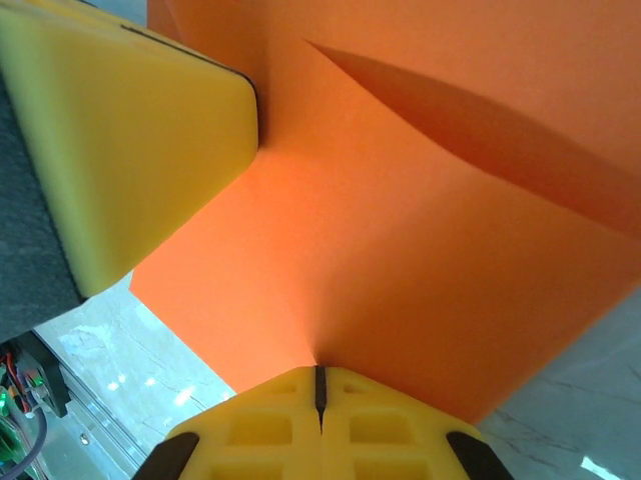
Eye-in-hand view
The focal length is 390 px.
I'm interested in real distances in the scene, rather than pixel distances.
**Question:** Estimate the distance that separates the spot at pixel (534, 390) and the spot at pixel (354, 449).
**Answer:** About 30 millimeters

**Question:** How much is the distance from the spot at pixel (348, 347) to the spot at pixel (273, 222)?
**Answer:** About 30 millimeters

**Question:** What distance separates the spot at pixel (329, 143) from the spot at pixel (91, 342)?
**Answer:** About 198 millimeters

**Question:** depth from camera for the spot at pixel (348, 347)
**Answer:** About 81 millimeters

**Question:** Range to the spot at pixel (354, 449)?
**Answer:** About 59 millimeters

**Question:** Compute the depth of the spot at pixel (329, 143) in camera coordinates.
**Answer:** About 67 millimeters

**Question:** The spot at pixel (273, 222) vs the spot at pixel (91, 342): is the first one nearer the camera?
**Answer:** Yep

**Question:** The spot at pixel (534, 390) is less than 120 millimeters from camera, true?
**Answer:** Yep

